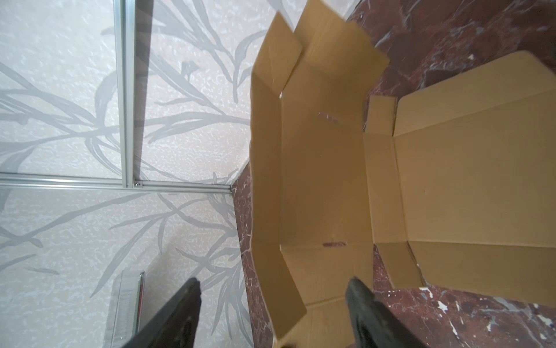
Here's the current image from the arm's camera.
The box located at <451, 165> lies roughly 27cm from the fingertips.
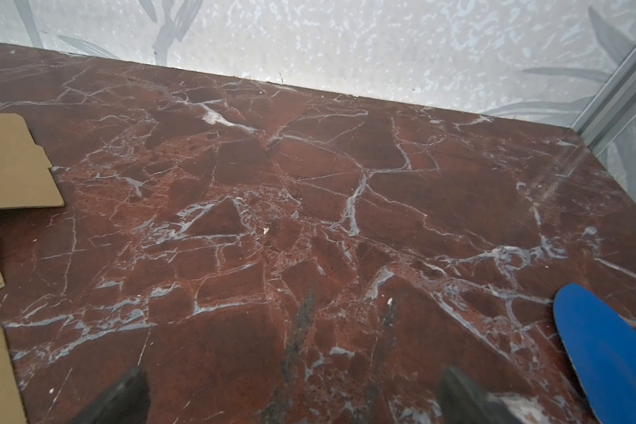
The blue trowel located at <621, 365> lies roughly 22cm from the fingertips.
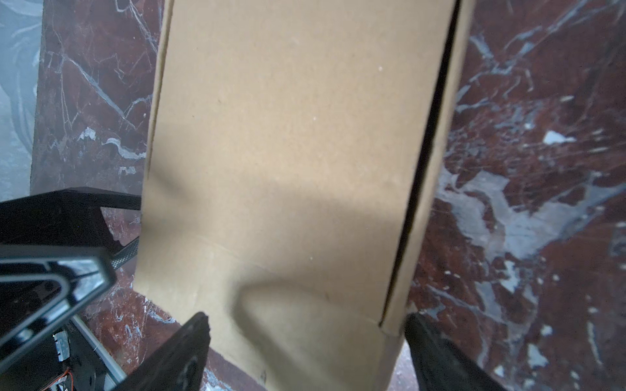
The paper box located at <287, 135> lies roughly 7cm from the fingertips.
